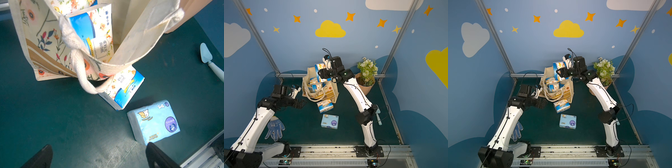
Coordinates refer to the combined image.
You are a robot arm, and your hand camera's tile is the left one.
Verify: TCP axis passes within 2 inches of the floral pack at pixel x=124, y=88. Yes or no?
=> no
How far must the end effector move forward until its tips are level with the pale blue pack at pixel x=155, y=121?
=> About 0.154 meters along the axis.
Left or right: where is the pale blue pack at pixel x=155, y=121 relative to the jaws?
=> My answer: right.
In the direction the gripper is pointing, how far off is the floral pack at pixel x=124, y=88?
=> 0.193 meters along the approach axis.
